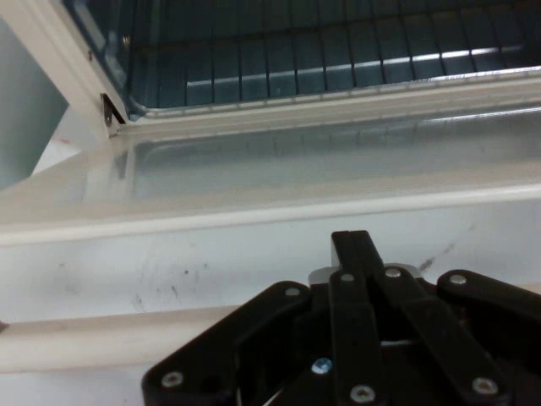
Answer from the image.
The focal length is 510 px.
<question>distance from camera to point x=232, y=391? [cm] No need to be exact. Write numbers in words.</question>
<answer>Ten centimetres</answer>
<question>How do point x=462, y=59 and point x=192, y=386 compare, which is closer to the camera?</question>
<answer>Point x=192, y=386</answer>
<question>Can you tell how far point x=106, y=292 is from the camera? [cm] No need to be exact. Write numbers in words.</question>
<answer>Thirty-nine centimetres</answer>
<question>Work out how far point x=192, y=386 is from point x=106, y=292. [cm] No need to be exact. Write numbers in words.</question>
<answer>Thirty-one centimetres</answer>
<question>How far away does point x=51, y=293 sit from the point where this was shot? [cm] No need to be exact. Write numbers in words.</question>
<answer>Forty centimetres</answer>
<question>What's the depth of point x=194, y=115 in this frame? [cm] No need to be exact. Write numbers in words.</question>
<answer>Forty-one centimetres</answer>
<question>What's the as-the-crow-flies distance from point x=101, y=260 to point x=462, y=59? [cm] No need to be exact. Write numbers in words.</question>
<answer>Thirty-three centimetres</answer>
